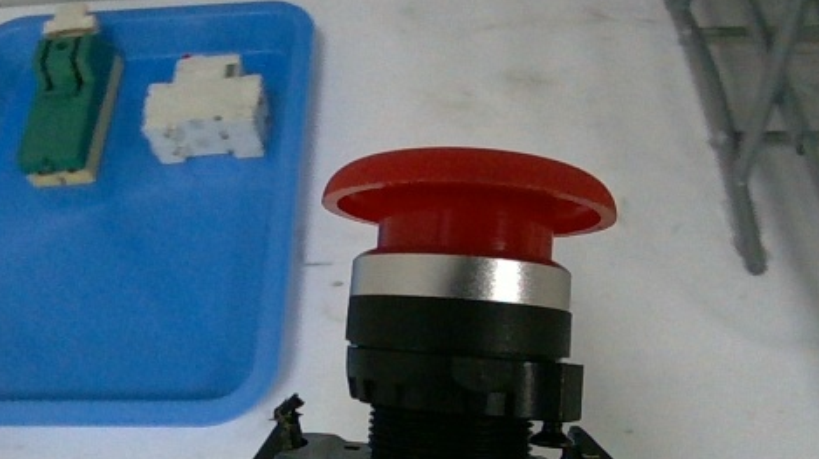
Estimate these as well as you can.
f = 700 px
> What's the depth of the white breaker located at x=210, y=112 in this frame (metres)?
0.464m
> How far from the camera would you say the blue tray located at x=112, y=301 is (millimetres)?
429mm
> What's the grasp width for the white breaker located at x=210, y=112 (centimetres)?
8.3cm
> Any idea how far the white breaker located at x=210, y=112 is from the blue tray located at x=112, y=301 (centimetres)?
14.0cm
